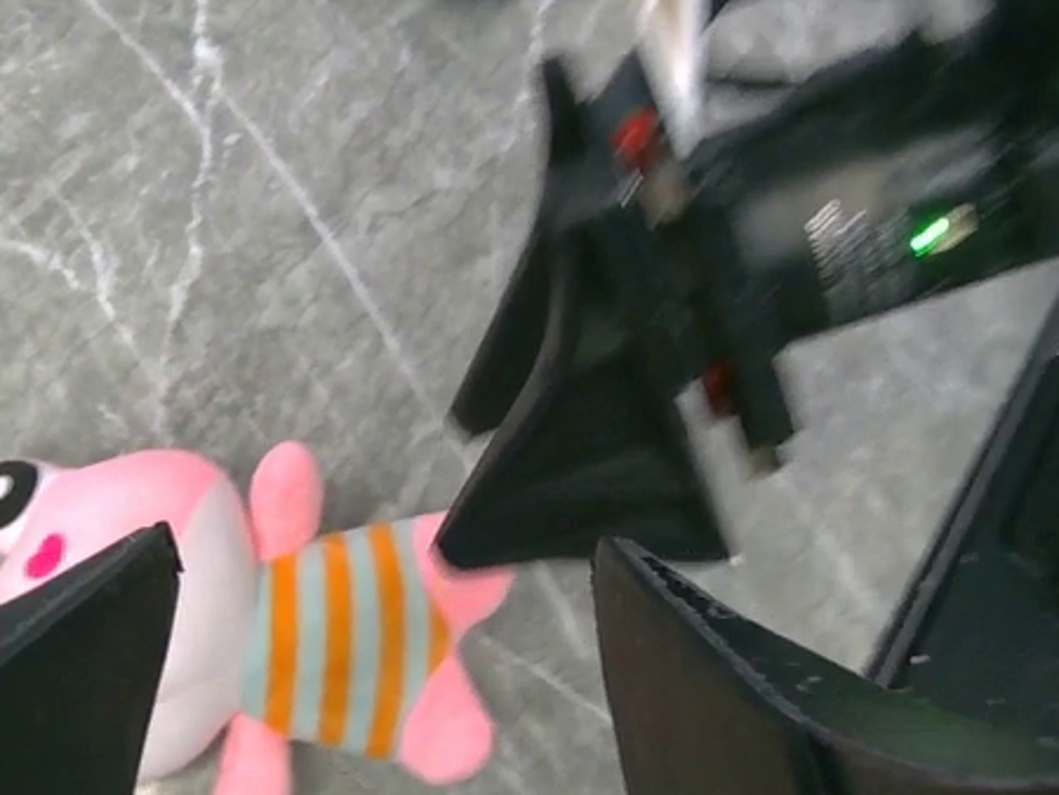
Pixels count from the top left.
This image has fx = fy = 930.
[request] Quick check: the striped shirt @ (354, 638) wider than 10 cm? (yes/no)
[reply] no
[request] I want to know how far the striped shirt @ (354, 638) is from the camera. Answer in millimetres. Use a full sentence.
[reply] Seen from the camera, the striped shirt @ (354, 638) lies at a depth of 315 mm.
